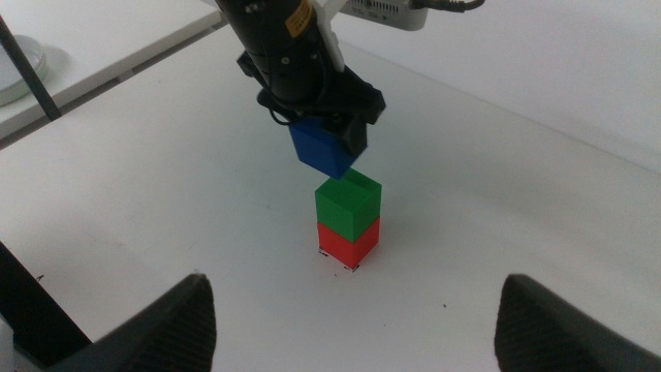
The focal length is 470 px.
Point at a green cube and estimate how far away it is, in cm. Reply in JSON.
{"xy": [347, 196], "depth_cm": 46.5}
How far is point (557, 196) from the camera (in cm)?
59.1
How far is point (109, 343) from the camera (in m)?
0.083
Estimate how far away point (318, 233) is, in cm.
52.5
